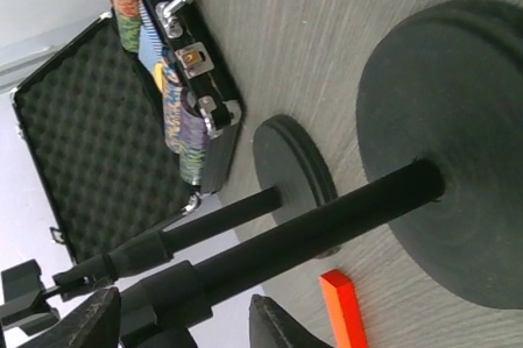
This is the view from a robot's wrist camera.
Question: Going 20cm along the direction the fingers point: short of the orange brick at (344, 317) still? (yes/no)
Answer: no

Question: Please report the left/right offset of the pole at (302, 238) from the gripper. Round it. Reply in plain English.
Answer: 4cm to the right, roughly.

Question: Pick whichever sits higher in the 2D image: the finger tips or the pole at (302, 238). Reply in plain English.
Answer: The pole at (302, 238) is higher in the 2D image.

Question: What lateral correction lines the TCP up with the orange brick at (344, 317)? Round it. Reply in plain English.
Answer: From here, 11cm to the right.

